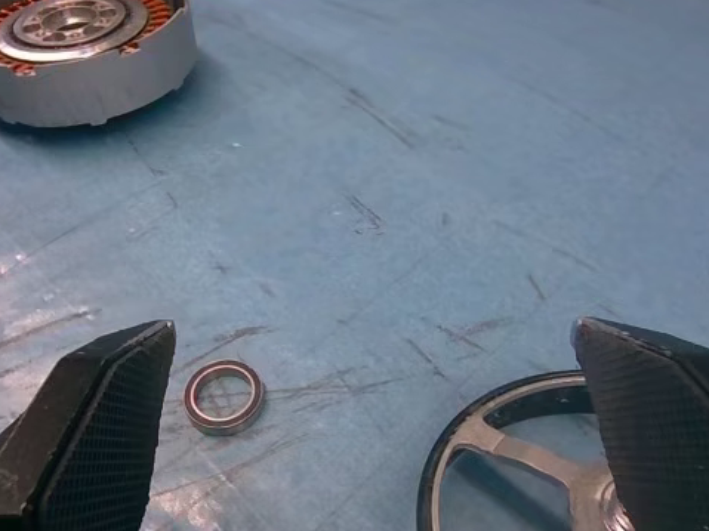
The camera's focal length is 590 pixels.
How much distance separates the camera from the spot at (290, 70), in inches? I'd estimate 10.2 in.
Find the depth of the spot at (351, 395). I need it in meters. 0.151 m from the camera.
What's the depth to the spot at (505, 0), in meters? Roughly 0.314 m from the viewpoint.
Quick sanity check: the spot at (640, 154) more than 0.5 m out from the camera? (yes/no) no
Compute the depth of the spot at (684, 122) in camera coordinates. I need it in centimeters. Close to 24.5 cm.
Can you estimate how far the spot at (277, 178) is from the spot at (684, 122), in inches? Around 6.5 in.
